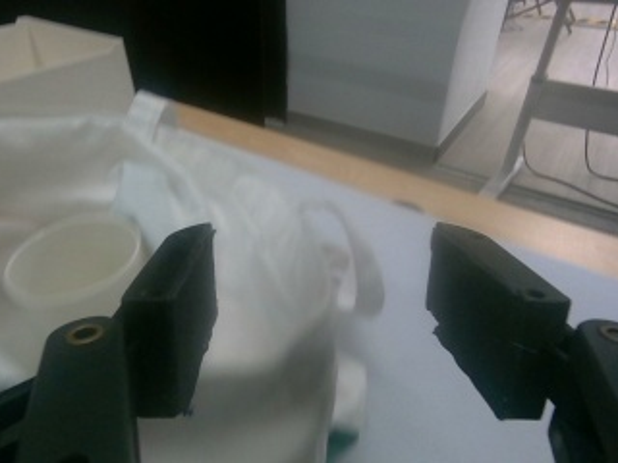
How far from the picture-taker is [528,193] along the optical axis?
5.453ft

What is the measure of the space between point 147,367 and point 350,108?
1.927m

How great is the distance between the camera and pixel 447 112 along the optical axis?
1.753 m

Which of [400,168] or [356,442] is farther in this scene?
[400,168]

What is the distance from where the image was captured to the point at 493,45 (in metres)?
2.071

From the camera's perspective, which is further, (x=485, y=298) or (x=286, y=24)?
(x=286, y=24)

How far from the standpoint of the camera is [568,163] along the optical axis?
72.29 inches

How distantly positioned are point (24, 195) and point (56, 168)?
28mm

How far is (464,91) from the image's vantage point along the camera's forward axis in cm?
188.5

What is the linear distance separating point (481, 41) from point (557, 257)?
1.731 m

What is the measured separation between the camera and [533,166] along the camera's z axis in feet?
5.928

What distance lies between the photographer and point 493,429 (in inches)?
10.32

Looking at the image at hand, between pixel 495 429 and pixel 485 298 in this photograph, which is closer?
pixel 485 298

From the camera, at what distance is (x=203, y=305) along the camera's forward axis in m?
0.085

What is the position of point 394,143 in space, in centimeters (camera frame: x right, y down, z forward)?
(37.9, -39.0, 188.8)

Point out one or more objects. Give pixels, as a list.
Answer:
- cup (74, 261)
- bag (263, 319)

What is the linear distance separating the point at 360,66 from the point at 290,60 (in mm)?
344

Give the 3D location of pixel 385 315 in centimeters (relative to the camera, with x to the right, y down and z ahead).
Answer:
(5.9, 6.6, 33.3)
